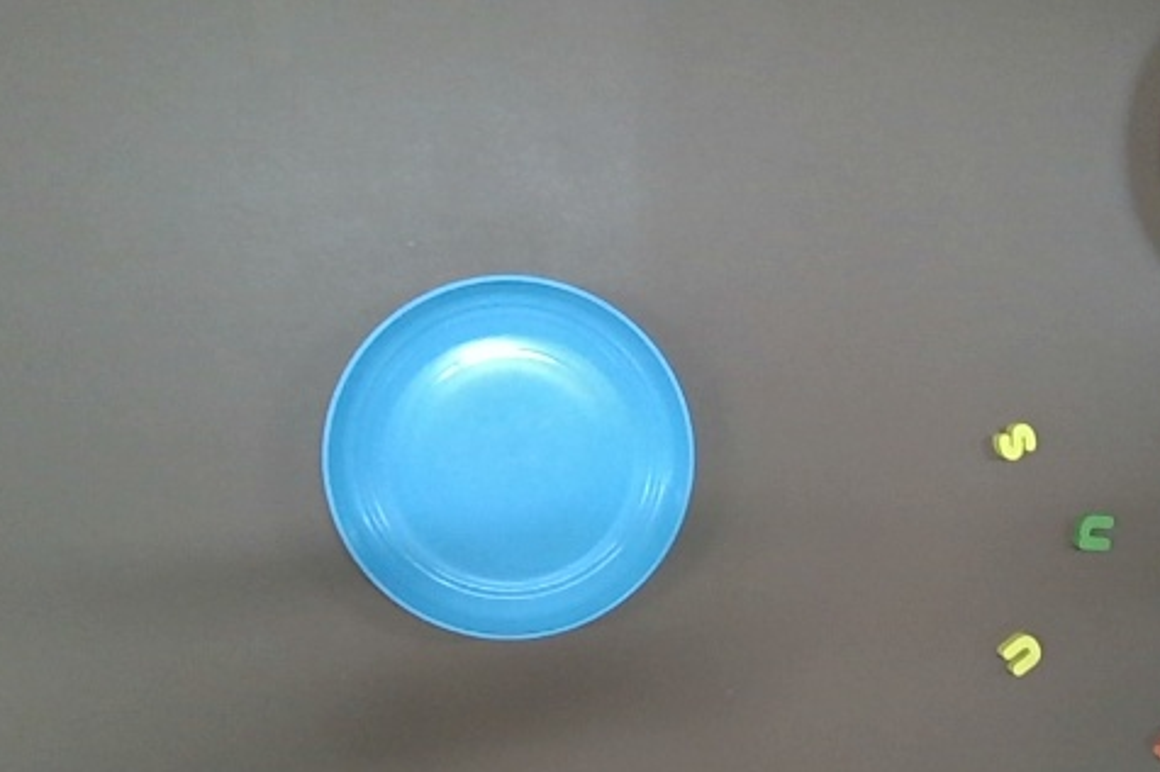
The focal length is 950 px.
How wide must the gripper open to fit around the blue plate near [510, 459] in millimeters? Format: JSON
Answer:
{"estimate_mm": 198}
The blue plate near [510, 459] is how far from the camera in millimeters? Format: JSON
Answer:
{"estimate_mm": 526}
